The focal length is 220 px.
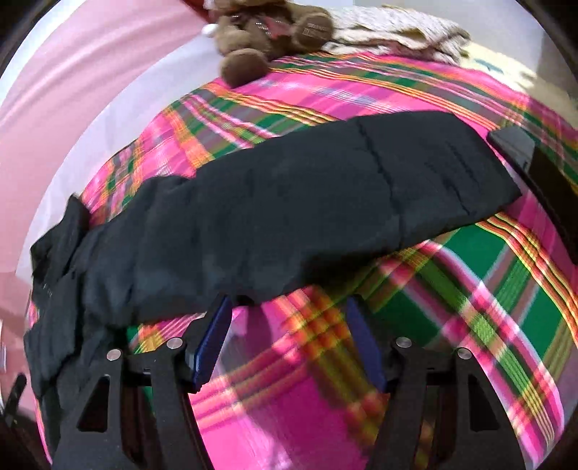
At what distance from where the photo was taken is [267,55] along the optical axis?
1.471 feet

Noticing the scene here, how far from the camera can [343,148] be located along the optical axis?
152 millimetres

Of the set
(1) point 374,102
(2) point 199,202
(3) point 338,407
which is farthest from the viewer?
(1) point 374,102

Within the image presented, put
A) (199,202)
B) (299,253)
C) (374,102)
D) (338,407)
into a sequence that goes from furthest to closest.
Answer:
(374,102), (199,202), (299,253), (338,407)

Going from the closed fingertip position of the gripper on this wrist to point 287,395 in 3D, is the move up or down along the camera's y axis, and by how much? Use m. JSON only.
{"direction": "down", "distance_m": 0.048}

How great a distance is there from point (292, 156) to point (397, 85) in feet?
0.76

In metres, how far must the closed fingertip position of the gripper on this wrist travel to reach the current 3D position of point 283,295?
0.008

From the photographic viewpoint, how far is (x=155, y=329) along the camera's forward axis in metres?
0.16

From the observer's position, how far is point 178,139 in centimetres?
38.8

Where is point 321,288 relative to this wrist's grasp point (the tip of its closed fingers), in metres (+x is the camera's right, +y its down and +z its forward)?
(0.020, -0.009, 0.001)

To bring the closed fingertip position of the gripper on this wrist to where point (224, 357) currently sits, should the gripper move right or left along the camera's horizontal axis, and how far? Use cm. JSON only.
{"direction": "left", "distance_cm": 4.2}

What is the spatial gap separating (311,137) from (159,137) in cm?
47.4

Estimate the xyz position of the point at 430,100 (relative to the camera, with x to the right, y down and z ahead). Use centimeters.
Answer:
(17.9, -17.8, 19.2)

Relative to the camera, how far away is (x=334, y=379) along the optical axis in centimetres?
9.9

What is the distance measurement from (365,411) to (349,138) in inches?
7.14

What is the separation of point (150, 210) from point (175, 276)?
0.07m

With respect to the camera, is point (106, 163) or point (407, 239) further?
point (106, 163)

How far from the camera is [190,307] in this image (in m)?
0.14

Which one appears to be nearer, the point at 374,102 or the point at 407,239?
the point at 407,239

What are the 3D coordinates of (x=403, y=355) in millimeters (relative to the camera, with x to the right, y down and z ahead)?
(41, 39, 63)

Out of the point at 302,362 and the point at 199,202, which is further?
the point at 199,202

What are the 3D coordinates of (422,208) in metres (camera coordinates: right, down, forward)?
(0.083, -0.021, 0.117)

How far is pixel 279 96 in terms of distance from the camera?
1.035 feet

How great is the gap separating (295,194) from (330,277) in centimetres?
5.9

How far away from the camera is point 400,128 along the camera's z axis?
0.15 m

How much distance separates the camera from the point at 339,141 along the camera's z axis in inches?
6.18

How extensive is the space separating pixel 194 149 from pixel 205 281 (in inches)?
10.77
